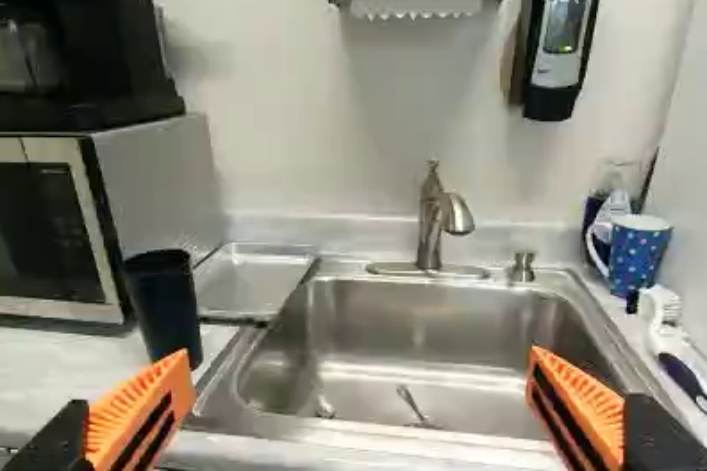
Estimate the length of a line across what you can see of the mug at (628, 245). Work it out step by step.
Physical size ≈ 14.7 cm
Edge pixels: (612, 292), (640, 215)
Apparent size = √((640 - 612)² + (292 - 215)²) = 82 px
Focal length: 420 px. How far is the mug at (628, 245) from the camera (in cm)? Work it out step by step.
Distance = focal length · physical size / apparent size = 420 · 14.7 / 82 = 75.3 cm
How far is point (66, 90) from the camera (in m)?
0.657
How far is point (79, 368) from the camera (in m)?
0.616
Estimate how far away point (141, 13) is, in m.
0.694
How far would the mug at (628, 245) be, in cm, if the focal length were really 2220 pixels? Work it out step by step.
Distance = focal length · physical size / apparent size = 2220 · 14.7 / 82 = 398.0 cm
